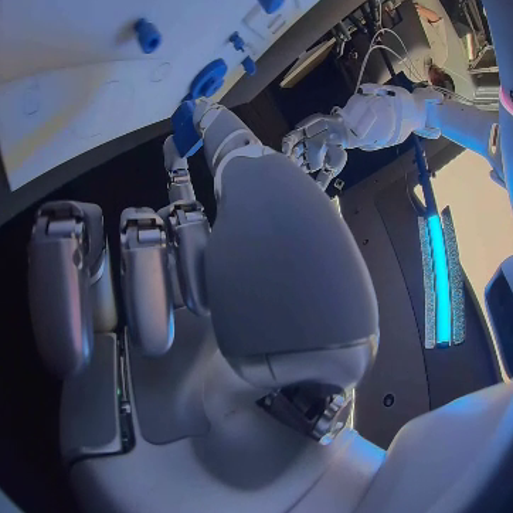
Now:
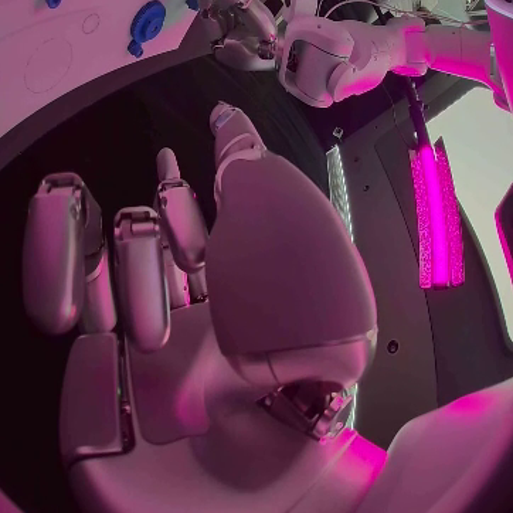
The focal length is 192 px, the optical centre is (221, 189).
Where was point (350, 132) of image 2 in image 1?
[350, 184]
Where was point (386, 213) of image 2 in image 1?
[385, 268]
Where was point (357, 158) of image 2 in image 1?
[357, 210]
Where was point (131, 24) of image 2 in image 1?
[193, 79]
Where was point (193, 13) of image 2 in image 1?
[241, 74]
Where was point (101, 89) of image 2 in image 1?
[141, 137]
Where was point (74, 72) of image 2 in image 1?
[125, 121]
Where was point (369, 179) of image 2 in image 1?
[368, 233]
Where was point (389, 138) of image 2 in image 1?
[389, 193]
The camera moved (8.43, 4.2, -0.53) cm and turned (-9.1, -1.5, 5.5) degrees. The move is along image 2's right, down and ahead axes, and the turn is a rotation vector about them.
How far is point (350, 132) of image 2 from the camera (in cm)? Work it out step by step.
In image 1: (350, 184)
Lens distortion: too large to triangulate
Estimated depth ≈ 233.8 cm
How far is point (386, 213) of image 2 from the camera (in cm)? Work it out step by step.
In image 1: (385, 268)
Lens distortion: too large to triangulate
Estimated depth ≈ 131.1 cm
